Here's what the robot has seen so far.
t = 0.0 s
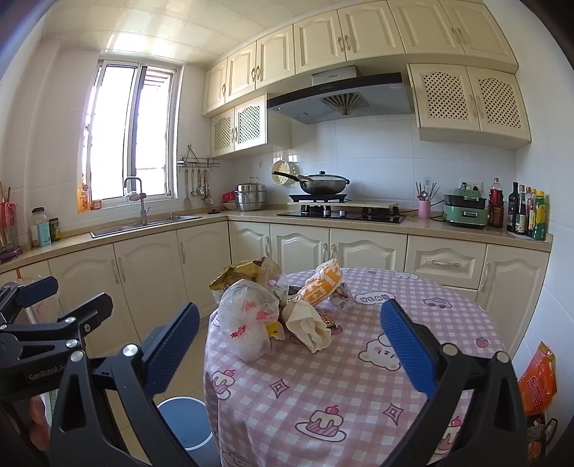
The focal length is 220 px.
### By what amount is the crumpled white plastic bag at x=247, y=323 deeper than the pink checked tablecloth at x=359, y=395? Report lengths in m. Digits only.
0.091

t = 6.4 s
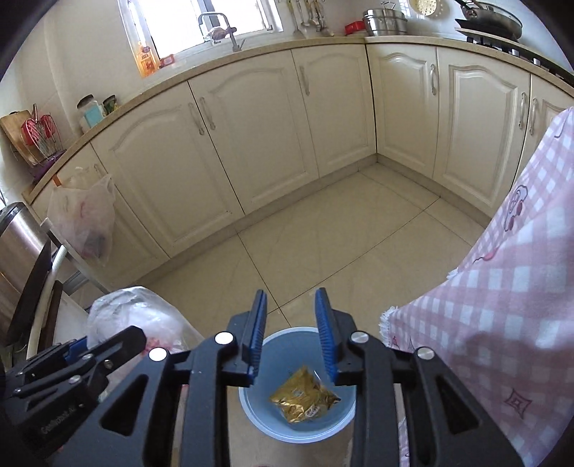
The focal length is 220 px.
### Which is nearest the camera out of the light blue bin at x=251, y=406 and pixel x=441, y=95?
light blue bin at x=251, y=406

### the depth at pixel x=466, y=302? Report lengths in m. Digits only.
0.110

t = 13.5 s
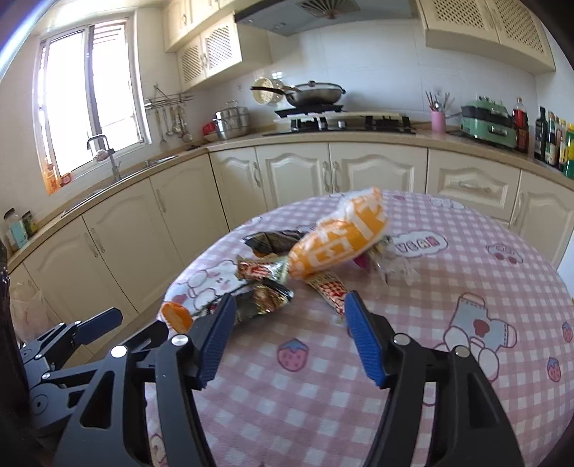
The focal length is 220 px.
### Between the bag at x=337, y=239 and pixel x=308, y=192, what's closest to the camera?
bag at x=337, y=239

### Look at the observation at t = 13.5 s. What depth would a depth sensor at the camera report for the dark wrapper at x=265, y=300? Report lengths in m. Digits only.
0.210

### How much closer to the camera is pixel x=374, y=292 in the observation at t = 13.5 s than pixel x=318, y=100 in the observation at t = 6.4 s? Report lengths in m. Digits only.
0.632

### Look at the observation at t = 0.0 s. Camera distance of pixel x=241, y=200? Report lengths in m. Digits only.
1.873

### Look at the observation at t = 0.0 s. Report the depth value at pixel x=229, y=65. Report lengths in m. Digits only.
1.506

